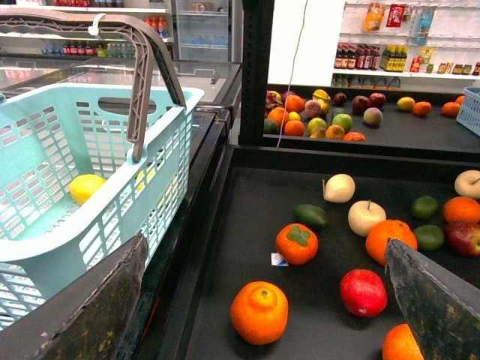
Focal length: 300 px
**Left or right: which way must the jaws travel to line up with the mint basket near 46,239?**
Looks like left.

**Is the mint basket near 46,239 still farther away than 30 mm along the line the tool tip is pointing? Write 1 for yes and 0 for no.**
1

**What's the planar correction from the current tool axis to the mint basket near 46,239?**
It's 130 mm to the left and 55 mm down.

